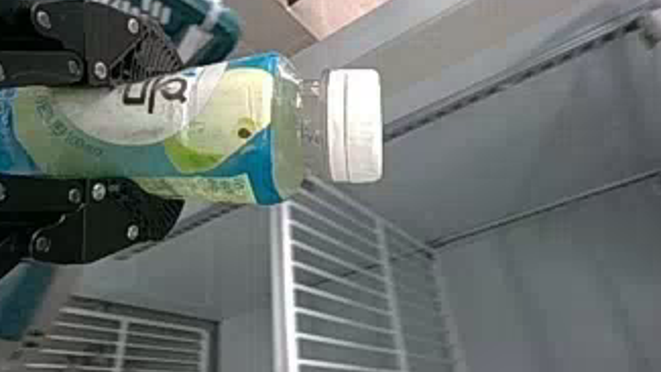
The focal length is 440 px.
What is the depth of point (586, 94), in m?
0.357
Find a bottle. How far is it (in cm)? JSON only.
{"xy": [216, 133], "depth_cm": 14.3}
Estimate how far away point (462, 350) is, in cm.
54.7
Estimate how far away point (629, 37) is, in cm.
30.4
